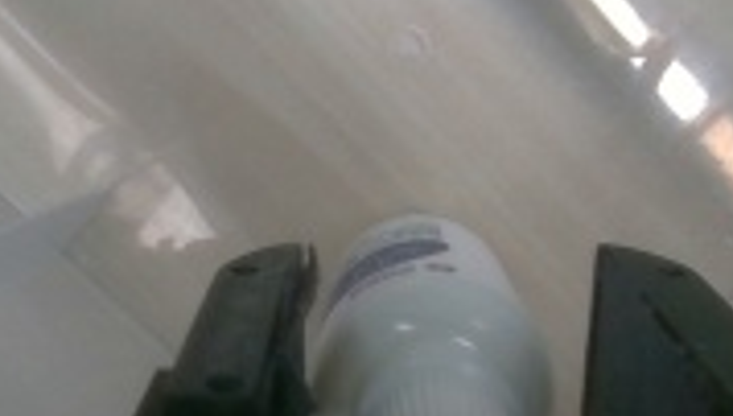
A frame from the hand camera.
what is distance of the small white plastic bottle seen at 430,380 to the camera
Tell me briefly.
About 7.8 cm.
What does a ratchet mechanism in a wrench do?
It lets the handle swing back freely while turning the fastener in only one direction.
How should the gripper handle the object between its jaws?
Close the jaws gently around its sides so that it is held firmly without being squeezed out of shape.
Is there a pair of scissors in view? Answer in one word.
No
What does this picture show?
A white bottle with a ribbed cap and a dark blue mark on its label sits between two dark gripper jaws, over a pale, shiny surface.
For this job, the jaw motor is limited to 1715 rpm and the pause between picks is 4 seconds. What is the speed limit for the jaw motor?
1715 rpm
